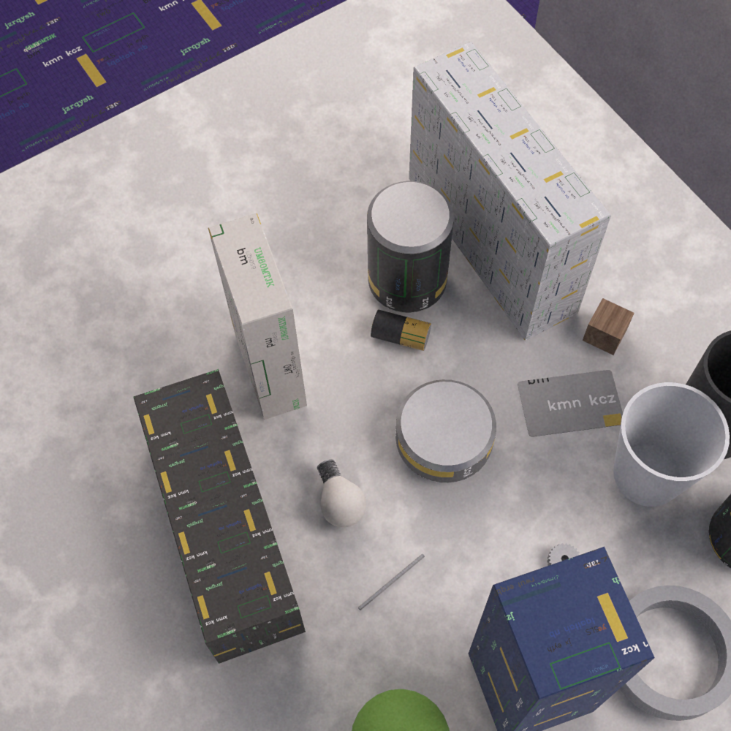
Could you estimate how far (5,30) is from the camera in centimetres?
231.6

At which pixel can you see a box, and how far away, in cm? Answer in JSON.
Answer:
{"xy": [260, 314], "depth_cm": 79.5}

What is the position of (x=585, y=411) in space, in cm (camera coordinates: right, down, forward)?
(19.4, 4.1, 94.8)

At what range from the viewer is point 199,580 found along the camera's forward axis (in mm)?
811

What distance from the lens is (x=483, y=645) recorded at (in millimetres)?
772

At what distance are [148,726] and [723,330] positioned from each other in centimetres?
60.4

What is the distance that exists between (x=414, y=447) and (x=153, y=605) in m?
0.250

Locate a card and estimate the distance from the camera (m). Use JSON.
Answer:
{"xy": [570, 403], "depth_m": 0.952}

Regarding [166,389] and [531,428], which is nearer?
[166,389]

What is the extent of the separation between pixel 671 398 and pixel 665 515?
0.107 meters

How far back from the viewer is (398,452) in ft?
3.051

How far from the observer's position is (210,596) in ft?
2.643

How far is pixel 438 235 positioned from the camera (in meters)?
0.902

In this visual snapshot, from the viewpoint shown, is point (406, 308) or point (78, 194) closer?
point (406, 308)

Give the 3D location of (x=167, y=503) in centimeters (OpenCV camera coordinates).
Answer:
(-15.4, 10.7, 83.9)

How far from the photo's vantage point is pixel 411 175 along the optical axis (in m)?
1.052

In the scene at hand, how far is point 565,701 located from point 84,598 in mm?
405

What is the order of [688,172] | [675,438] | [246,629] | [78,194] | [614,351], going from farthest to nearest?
1. [688,172]
2. [78,194]
3. [614,351]
4. [675,438]
5. [246,629]

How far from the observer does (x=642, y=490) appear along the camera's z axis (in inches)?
34.29
